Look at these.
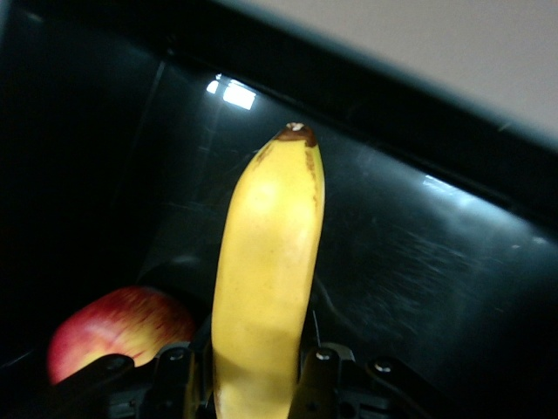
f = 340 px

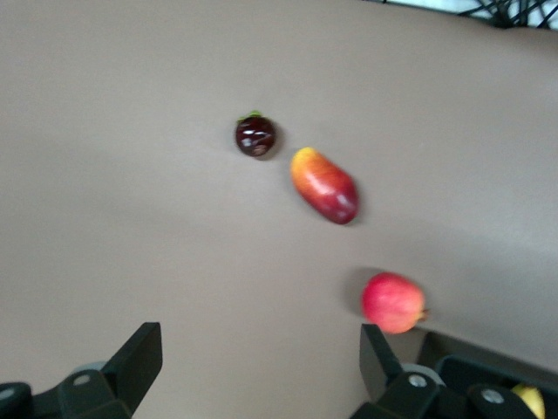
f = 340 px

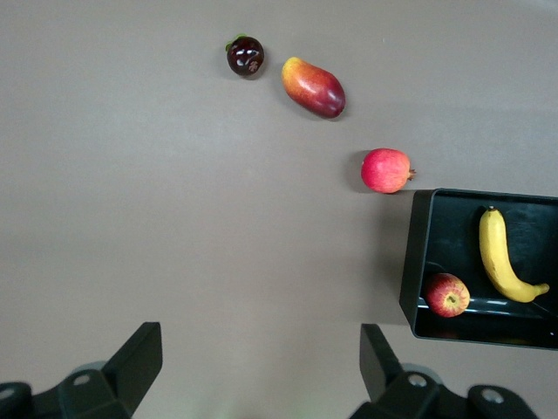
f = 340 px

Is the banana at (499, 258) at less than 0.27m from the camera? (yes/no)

No.

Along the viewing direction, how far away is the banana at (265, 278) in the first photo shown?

0.116m or so.

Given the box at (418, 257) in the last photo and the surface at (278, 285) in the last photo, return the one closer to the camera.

It's the box at (418, 257) in the last photo.

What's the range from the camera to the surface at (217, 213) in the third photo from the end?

It's roughly 0.228m from the lens.

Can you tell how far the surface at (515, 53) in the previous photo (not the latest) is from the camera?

Around 0.452m.

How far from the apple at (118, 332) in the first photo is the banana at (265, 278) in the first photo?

~0.108m

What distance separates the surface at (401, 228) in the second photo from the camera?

The surface at (401, 228) in the second photo sits about 0.486m away.

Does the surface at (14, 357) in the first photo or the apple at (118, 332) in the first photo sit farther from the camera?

The surface at (14, 357) in the first photo, by depth.

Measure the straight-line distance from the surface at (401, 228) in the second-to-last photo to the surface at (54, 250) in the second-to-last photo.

I'd say 0.589m.

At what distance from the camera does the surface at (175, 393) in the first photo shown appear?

About 0.090m.

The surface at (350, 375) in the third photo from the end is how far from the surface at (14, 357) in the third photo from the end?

It's about 0.219m.

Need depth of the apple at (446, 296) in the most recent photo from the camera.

0.560m, roughly.

